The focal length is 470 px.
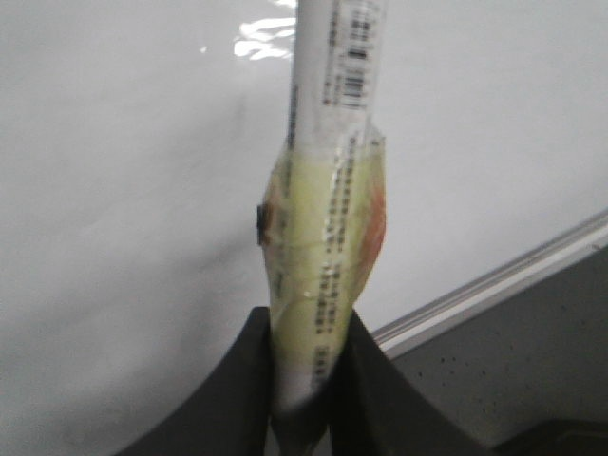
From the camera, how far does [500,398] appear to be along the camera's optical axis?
98.1 centimetres

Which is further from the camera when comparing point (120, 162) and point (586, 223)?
point (586, 223)

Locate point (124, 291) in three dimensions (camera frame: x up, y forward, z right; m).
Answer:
(-0.033, 0.188, -0.072)

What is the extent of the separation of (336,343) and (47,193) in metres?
0.124

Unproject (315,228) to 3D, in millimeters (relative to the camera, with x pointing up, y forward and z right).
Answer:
(-3, 84, 2)

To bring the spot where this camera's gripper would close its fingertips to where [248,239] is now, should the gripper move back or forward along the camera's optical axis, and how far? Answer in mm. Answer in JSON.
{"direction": "forward", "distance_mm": 78}

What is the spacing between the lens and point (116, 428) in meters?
0.214

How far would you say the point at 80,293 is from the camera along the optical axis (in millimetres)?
184

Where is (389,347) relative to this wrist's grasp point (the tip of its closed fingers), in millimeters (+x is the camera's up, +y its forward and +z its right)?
(-36, 119, 43)

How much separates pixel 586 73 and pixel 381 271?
12.8 cm

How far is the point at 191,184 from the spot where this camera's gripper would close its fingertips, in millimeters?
87

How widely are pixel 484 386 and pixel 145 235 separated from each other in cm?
99.1

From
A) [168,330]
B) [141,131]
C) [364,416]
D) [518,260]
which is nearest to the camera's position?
[364,416]

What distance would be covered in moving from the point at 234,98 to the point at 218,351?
0.113m

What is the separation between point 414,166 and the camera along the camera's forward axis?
20.4cm

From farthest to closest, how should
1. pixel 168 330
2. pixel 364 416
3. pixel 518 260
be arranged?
pixel 518 260 → pixel 168 330 → pixel 364 416

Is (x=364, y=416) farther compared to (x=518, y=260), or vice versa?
(x=518, y=260)

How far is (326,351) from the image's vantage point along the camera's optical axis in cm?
9.3

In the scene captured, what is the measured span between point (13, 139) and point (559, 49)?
0.708 feet

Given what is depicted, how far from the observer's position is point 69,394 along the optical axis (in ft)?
0.657

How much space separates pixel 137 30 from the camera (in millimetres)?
155

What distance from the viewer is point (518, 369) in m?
0.997

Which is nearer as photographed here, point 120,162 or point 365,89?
point 365,89

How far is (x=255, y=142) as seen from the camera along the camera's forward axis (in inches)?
7.06

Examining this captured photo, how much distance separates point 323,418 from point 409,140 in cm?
12.9

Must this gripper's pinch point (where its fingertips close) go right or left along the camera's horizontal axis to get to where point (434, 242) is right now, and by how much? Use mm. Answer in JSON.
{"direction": "right", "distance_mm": 62}

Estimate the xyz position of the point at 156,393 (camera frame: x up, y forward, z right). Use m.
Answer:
(-0.083, 0.212, -0.067)
